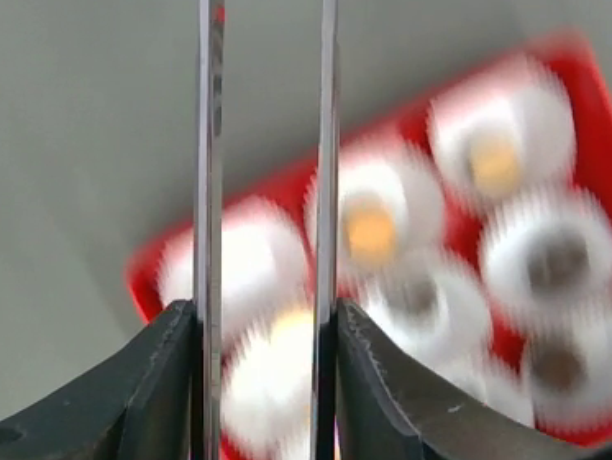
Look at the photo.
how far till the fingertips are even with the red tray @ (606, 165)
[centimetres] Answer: 15.7 centimetres
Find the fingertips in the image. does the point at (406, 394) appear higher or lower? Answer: lower
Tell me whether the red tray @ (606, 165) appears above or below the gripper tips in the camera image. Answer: above
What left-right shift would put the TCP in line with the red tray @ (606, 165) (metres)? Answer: 0.176 metres right
